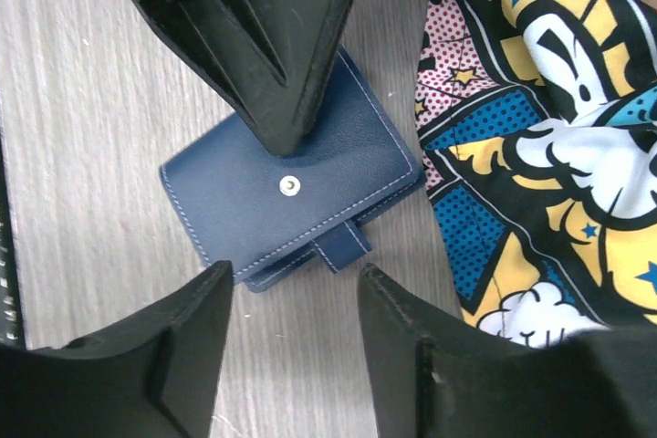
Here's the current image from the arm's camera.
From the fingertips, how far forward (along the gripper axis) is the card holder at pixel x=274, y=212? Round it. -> 0.04m more.
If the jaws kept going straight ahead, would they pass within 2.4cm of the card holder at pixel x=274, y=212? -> yep
